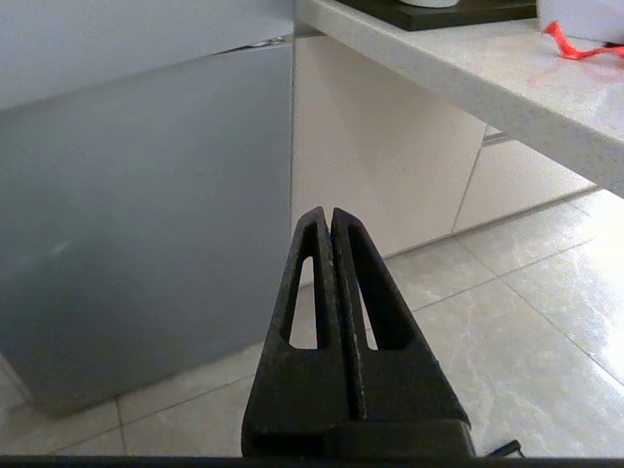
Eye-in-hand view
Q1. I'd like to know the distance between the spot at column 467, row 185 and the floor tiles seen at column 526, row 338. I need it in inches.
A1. 18.5 inches

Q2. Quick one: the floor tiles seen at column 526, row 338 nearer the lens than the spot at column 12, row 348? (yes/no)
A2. No

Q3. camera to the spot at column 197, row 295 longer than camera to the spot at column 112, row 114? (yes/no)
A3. Yes

